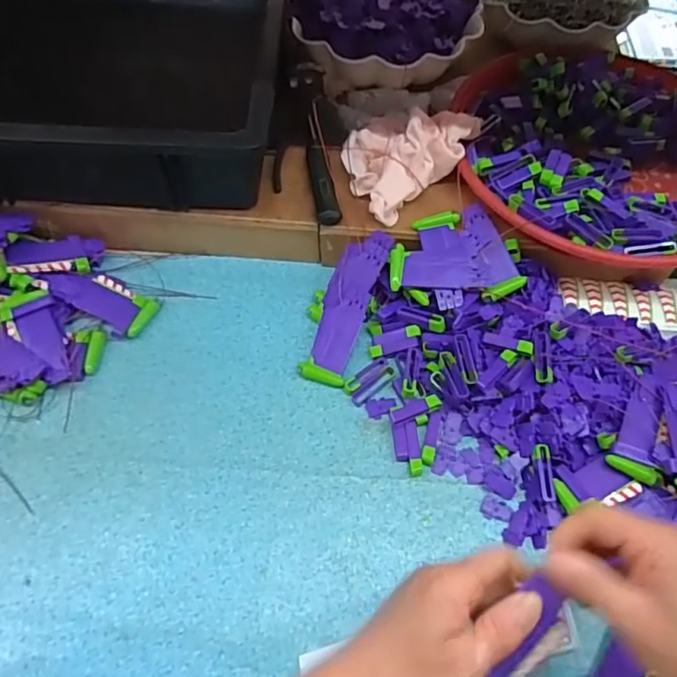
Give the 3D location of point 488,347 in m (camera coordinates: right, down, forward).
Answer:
(0.134, 0.008, 0.475)

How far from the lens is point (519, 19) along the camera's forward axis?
0.592 m

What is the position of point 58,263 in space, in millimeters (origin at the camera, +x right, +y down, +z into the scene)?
(-254, -70, 536)

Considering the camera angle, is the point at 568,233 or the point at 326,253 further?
the point at 326,253

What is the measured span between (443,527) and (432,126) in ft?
1.172

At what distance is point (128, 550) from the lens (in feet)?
1.415

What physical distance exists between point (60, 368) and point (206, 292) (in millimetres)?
139

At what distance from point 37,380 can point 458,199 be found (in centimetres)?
39.6

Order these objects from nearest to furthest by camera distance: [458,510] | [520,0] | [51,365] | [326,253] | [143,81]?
[458,510]
[51,365]
[326,253]
[520,0]
[143,81]

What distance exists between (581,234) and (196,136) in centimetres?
33.1

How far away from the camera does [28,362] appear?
485 millimetres

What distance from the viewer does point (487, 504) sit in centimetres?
43.7

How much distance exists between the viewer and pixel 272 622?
0.405 m

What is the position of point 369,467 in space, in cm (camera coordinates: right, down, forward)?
(2.8, 10.5, 45.5)

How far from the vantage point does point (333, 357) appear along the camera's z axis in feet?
1.619

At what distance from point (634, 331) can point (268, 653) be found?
40.3cm

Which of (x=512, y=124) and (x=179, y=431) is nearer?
(x=179, y=431)

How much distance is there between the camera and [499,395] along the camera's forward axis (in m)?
0.460

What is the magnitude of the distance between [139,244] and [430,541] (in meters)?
0.393

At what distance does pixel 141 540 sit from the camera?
0.434 meters

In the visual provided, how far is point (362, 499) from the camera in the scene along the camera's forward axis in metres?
0.443

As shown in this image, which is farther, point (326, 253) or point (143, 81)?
point (143, 81)

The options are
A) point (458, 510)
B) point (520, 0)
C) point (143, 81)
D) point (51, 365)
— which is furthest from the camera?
point (143, 81)
